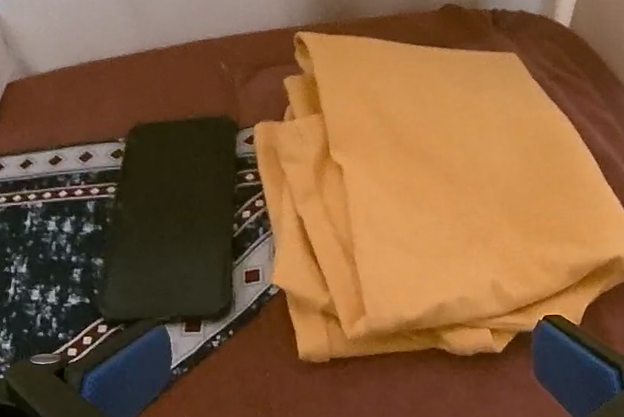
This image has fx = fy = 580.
Question: Toward the folded yellow shirt at (438, 196): must the black phone shift left or right in the frame?
a: right b: left
Answer: a

Question: Is the 20 inches opening of the gripper wide enough for the folded yellow shirt at (438, 196)?
a: Yes b: No
Answer: a

